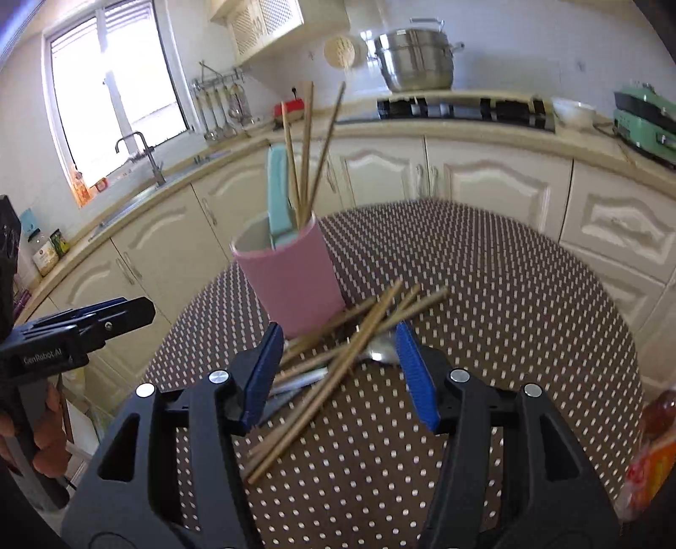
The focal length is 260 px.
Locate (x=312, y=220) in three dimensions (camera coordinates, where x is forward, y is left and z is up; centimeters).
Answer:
(21.0, 2.2, 3.3)

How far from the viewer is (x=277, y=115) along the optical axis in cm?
146.8

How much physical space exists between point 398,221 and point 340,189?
648 millimetres

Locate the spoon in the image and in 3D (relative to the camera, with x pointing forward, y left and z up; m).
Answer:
(379, 353), at (0.212, -0.034, -0.078)

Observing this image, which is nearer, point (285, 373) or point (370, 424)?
point (370, 424)

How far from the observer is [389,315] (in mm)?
250

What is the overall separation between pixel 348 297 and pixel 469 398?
0.737 ft

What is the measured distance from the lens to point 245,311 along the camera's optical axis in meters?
0.303

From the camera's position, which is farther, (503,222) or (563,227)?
(563,227)

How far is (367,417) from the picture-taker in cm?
17.5

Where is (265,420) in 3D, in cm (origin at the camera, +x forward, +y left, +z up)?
(18.5, 6.2, -13.5)

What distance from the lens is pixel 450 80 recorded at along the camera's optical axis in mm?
683

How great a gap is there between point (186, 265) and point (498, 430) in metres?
1.180

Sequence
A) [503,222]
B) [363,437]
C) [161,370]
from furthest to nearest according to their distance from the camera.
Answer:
[503,222] > [161,370] > [363,437]

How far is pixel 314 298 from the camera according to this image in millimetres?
227

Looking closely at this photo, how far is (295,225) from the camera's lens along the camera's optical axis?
0.793 ft

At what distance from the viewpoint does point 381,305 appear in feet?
0.788

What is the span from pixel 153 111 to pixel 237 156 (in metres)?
0.850
